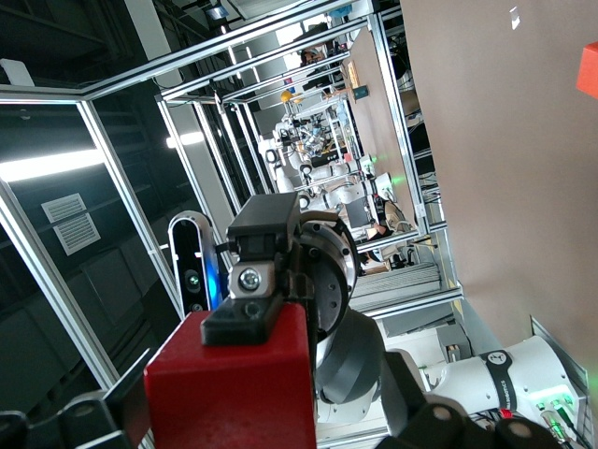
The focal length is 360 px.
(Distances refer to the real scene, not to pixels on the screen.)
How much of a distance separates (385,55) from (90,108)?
132.7 centimetres

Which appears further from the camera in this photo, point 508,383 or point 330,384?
point 508,383

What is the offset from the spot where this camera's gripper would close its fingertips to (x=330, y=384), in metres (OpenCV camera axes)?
(0.034, 0.067, 0.124)

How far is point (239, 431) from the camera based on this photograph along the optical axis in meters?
0.105

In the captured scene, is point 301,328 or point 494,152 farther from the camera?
point 494,152

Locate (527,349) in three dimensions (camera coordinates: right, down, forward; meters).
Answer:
(0.490, 0.268, 0.777)

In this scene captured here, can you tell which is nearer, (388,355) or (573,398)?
(388,355)

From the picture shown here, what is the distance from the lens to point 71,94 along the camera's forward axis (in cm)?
129.0

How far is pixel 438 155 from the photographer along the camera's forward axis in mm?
1255

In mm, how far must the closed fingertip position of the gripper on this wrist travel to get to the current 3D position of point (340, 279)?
66

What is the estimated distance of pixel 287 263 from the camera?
0.467 feet

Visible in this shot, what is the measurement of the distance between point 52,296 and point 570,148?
3.866 ft

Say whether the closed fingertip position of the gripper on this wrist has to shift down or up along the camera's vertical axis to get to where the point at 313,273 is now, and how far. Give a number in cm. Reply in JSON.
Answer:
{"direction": "up", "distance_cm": 3.2}

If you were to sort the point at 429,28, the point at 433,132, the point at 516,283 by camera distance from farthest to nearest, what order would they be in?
the point at 433,132, the point at 429,28, the point at 516,283

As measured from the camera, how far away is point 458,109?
0.943 meters

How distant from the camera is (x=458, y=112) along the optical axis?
95.0 centimetres

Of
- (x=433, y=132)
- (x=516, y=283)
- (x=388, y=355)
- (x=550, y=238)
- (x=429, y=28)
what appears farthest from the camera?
(x=433, y=132)

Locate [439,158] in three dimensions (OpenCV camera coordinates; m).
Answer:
(0.479, -0.234, 1.250)

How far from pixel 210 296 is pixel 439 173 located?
1.260 metres

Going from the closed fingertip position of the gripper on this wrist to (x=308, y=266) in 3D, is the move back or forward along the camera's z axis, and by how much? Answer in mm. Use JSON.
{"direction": "forward", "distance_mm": 48}

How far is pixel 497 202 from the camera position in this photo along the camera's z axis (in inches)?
34.26

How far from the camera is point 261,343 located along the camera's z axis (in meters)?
0.109

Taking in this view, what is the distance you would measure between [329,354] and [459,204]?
1.051 meters

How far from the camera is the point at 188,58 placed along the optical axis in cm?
132.7

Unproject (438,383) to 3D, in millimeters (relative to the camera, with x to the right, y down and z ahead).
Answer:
(300, 346, 786)

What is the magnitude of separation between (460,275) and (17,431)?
152.5 centimetres
